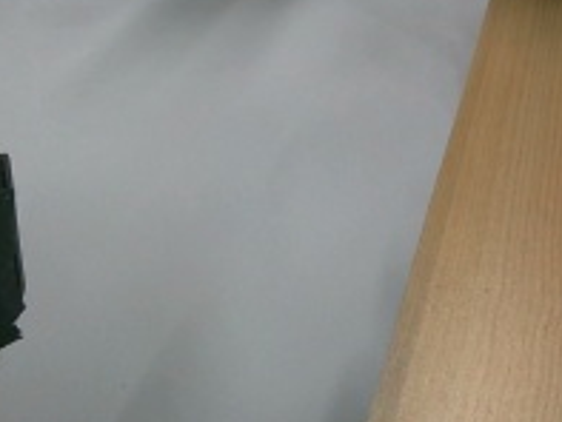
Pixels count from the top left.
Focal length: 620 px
Which of the spot at pixel (306, 166) and the spot at pixel (346, 67) is at the front, depth-wise?
the spot at pixel (306, 166)
In the actual world, the wooden strip near (520, 249) is how far from the spot at pixel (203, 92)?
10.9 centimetres
What's the depth to the wooden strip near (520, 249)?
19.7 centimetres
What distance is the spot at pixel (512, 303) from the camera at?
18.5 centimetres
What distance separates the spot at pixel (124, 106) from the camera?
17.4 centimetres
